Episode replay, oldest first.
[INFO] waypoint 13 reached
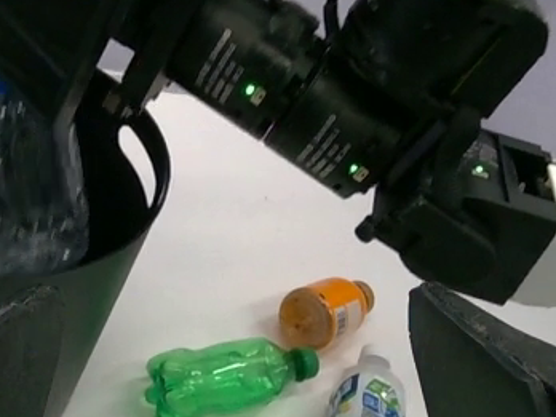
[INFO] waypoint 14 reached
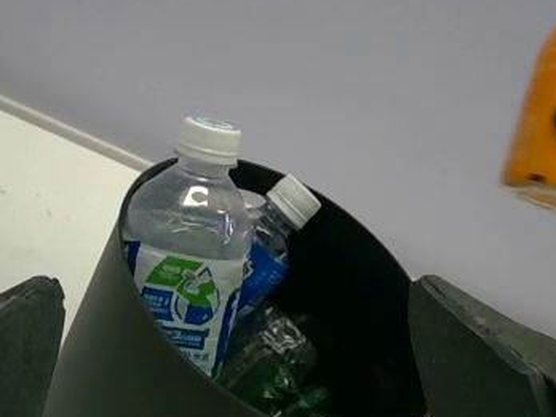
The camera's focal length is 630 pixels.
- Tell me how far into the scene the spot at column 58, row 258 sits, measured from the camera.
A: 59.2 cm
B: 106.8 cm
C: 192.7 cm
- A
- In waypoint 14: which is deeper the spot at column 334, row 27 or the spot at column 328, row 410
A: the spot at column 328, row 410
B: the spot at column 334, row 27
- B
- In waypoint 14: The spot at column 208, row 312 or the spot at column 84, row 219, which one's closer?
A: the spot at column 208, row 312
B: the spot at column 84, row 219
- A
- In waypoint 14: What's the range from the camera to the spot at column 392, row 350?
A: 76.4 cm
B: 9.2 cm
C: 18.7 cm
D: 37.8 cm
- D
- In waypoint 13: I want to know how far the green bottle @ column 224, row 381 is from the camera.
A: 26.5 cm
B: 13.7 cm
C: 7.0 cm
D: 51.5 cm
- D
